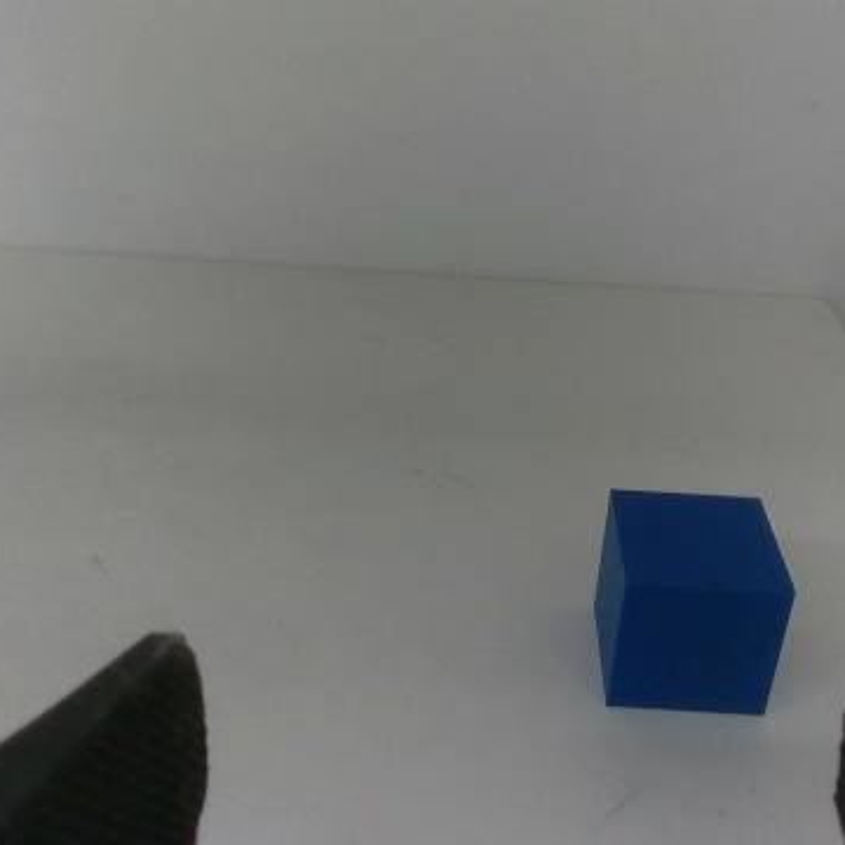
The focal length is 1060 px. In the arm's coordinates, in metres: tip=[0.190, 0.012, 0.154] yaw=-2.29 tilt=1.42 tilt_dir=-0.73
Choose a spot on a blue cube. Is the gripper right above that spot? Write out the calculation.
Blue cube: pixel (686, 597)
Going straight down, the gripper lands: below the image
Offset right in the image ~ 0.065 m
Offset up in the image ~ 0.163 m
Image right, in the arm's axes = (cos(yaw), sin(yaw)) = (cos(-2.29), sin(-2.29)) = (-0.659, -0.752)
Image up, in the arm's axes = (-sin(yaw), cos(yaw)) = (0.752, -0.659)
Move = offset right * image right + offset up * image up = 0.065 * (-0.659, -0.752) + 0.163 * (0.752, -0.659) = (0.080, -0.156) m
Goal = tip + move = (0.190, 0.012) + (0.080, -0.156) = (0.270, -0.144) m
Length of the move = sqrt(0.080**2 + (-0.156)**2) = 0.175 m
Lined up (within 0.02 m)? 0.175 >= 0.02, so no
